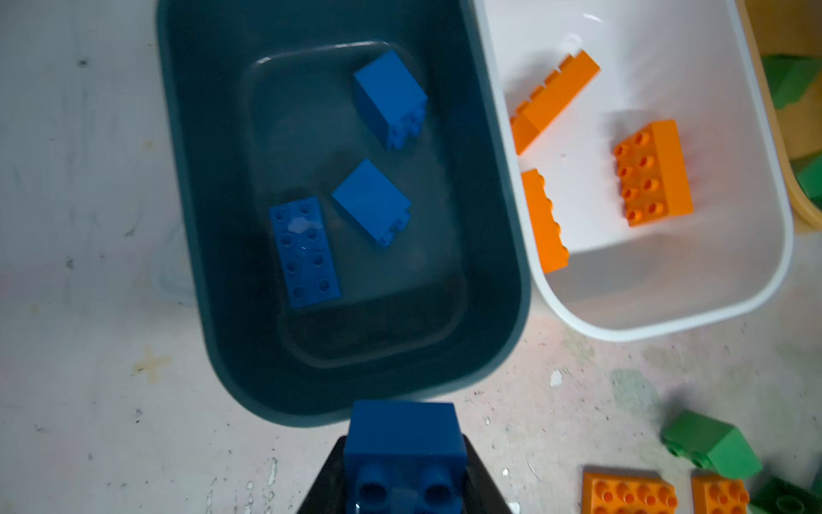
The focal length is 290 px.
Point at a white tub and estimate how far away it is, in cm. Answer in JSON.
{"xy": [677, 273], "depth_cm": 21.1}
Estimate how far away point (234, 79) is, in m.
0.201
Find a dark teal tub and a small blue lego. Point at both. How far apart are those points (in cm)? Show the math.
Dark teal tub: at (424, 324), depth ~ 20.6 cm
Small blue lego: at (366, 195), depth ~ 17.9 cm
Difference in the image plane ~ 8.7 cm
Depth difference = 20.6 - 17.9 = 2.7 cm
Total distance = sqrt(difference in the image plane**2 + depth difference**2) = sqrt(8.7**2 + 2.7**2) = 9.1 cm
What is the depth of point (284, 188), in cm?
20.7
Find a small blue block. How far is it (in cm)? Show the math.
Position in the image: (301, 240)
Opposite edges: (280, 258), (329, 246)
Span in pixels = sqrt((329 - 280)**2 + (258 - 246)**2) = 50 px
Real span ~ 3.1 cm
Depth = focal length * real span / span in pixels = 290 * 3.1 / 50 = 18.0 cm
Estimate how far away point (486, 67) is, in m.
0.158
